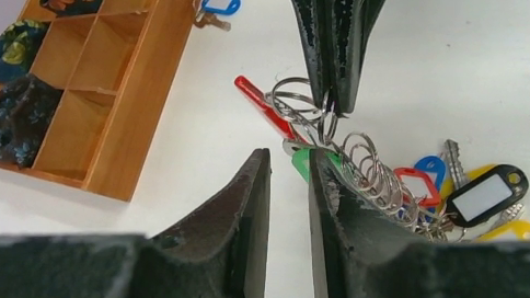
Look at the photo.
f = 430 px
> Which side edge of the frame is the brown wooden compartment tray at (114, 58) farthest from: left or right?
Right
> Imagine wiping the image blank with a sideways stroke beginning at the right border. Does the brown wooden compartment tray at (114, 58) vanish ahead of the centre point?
No
